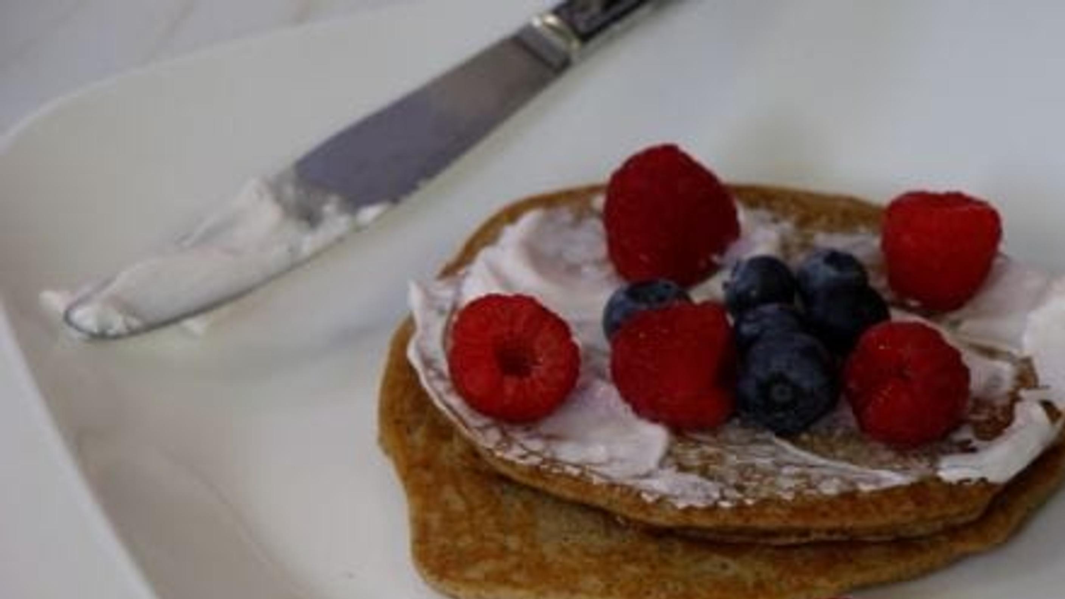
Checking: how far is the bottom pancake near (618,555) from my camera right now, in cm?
Approximately 40.8 centimeters.
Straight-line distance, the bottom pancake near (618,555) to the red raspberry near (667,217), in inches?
Approximately 2.5 inches.
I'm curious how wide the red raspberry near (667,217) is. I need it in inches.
Approximately 0.8 inches.
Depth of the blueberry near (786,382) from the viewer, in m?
Approximately 0.410 meters.
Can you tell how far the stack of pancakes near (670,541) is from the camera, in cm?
Approximately 41.1 centimeters.
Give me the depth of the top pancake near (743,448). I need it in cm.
Approximately 41.6 centimeters.
